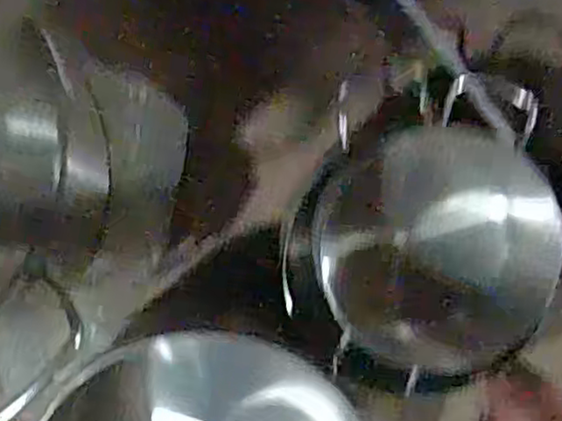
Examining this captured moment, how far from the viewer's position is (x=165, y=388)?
74.2cm

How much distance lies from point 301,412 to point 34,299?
1.167ft

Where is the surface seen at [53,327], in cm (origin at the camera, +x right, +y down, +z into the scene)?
(-17.3, 8.9, 52.0)

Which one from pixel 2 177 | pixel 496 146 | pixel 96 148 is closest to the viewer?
pixel 2 177

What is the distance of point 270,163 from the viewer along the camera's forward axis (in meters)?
0.721

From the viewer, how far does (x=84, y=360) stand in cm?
53.8

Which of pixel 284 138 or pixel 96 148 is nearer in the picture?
pixel 96 148

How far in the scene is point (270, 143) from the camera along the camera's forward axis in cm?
71.9

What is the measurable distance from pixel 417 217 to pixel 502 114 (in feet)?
0.430

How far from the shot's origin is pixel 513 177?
673mm

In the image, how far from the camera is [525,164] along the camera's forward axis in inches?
26.46

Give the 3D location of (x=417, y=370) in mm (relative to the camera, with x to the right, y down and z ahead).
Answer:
(123, 144, 610)

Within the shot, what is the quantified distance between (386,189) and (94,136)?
0.294 meters

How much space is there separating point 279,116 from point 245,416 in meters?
0.328

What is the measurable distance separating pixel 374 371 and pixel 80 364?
0.840ft

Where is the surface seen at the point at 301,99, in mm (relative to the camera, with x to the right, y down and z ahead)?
(21, -116, 724)

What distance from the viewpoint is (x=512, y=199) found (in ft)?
2.212

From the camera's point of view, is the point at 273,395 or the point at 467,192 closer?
the point at 467,192

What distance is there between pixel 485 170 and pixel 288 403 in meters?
0.326

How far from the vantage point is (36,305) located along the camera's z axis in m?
0.511

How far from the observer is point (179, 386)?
745 mm

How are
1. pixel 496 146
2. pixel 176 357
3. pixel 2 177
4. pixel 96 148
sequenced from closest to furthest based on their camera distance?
pixel 2 177
pixel 96 148
pixel 496 146
pixel 176 357

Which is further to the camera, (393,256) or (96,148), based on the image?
(393,256)
